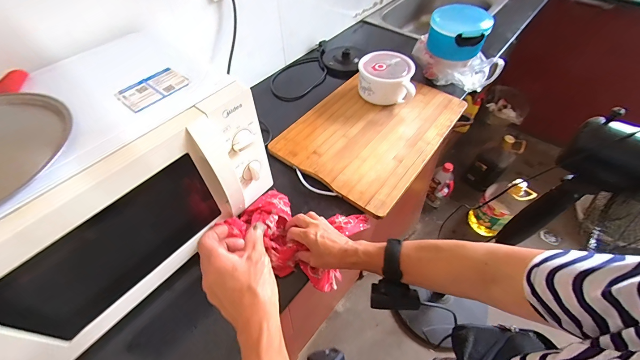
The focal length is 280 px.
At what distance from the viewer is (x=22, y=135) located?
0.340m

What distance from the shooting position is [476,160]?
1427mm

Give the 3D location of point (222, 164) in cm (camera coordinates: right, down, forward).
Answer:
(-14.5, -2.3, 42.1)

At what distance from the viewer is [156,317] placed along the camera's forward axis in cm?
45.9

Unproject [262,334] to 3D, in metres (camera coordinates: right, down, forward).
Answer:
(-0.052, 0.139, 0.256)

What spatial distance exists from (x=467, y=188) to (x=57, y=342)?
1600mm

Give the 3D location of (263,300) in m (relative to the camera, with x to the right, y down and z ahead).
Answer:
(-0.054, 0.115, 0.272)

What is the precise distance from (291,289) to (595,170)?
0.606m

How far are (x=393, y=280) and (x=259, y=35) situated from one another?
2.357 ft

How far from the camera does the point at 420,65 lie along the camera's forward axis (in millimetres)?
837

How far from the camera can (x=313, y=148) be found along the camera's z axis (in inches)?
25.81

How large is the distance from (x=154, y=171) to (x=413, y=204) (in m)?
1.240

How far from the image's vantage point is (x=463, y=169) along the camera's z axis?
1477mm

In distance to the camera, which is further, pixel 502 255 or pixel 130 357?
pixel 130 357

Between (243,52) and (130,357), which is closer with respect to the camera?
(130,357)

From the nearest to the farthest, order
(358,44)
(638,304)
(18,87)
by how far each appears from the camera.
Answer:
(638,304) → (18,87) → (358,44)

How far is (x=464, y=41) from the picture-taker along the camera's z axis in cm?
72.7

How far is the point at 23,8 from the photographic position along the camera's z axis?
1.693 feet

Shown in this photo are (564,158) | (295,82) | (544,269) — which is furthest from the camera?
(295,82)

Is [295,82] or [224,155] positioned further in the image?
[295,82]

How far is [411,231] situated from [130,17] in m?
1.287

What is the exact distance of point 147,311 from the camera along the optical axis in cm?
45.9

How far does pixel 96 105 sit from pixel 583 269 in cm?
57.0
